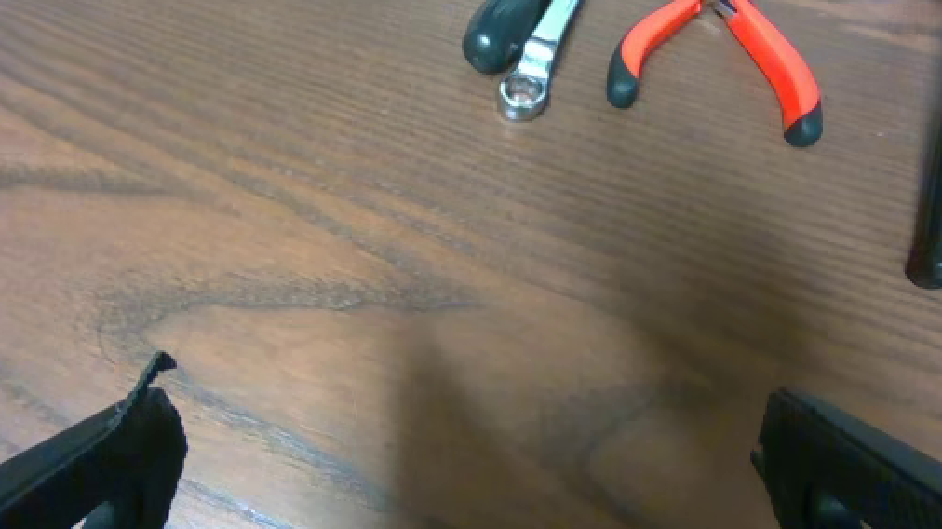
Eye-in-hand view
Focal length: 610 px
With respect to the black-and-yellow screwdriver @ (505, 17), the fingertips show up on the left side of the frame.
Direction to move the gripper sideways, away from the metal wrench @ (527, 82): left.
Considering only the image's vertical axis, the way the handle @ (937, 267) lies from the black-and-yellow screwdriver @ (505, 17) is down.
